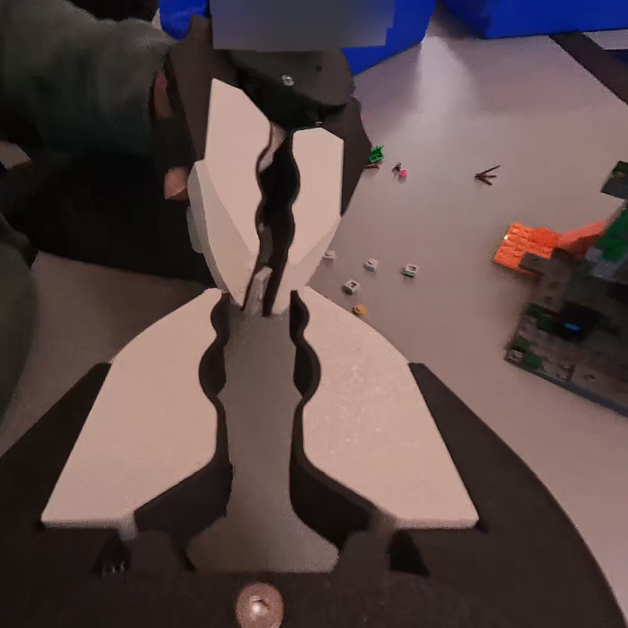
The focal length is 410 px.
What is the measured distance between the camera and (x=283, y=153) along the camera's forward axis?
6.96 inches

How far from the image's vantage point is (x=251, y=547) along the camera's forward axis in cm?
18.5

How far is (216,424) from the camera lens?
77mm

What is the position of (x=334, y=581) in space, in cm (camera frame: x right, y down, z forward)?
(0.2, 3.4, 5.2)

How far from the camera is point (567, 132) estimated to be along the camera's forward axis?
1.459 ft

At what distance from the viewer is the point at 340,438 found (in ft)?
0.254

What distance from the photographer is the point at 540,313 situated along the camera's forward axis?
0.928ft

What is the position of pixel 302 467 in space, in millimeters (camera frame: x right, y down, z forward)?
(-3, 27, 71)

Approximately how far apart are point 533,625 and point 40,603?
63mm

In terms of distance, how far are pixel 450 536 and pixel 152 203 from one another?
308mm

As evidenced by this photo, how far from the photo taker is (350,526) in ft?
0.226

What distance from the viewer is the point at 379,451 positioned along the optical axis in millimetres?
75

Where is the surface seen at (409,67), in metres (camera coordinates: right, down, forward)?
(0.110, -0.302, 0.531)

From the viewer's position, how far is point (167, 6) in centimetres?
47.6

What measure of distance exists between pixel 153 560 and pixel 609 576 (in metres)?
0.221
